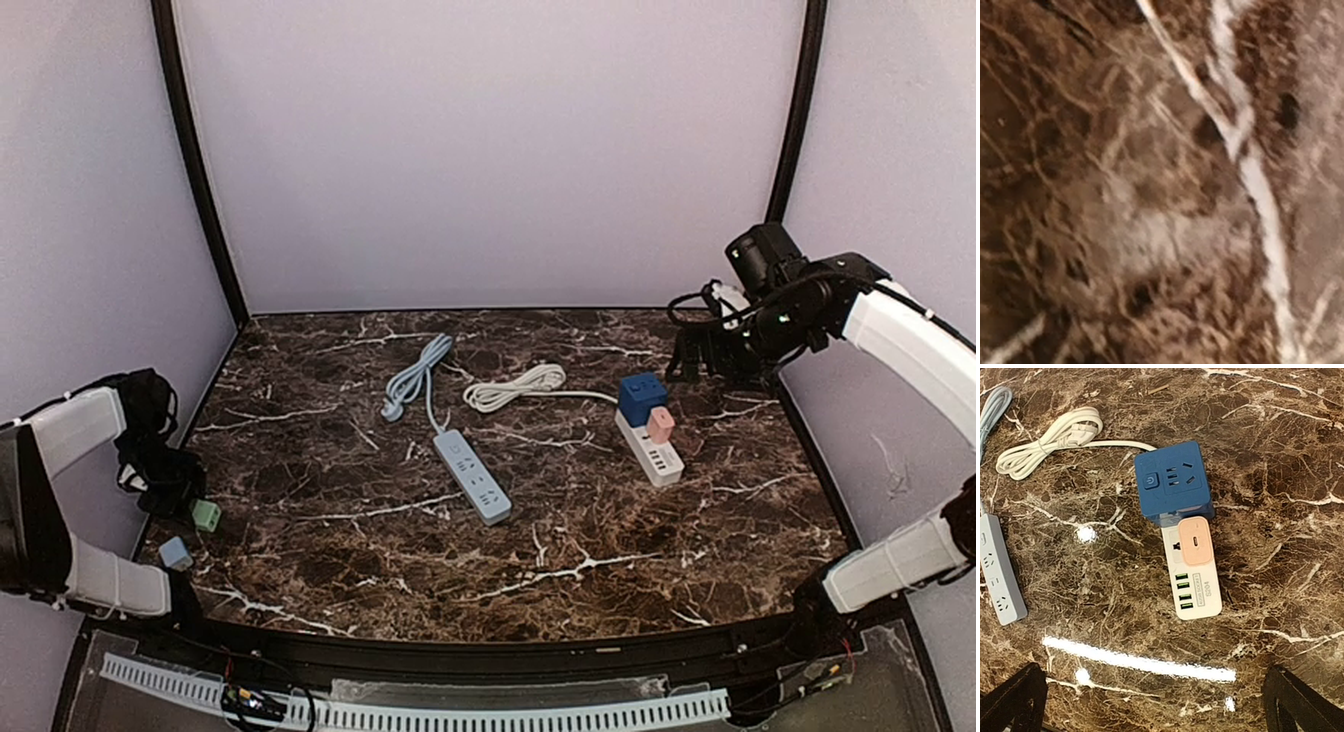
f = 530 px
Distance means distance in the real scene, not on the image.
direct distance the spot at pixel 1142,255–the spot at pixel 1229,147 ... 3 centimetres
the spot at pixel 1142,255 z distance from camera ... 12 centimetres
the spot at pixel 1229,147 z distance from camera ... 11 centimetres
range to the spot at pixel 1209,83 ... 11 centimetres
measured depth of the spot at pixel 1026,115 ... 10 centimetres
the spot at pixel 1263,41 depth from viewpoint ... 11 centimetres
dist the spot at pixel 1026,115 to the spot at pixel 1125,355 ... 6 centimetres
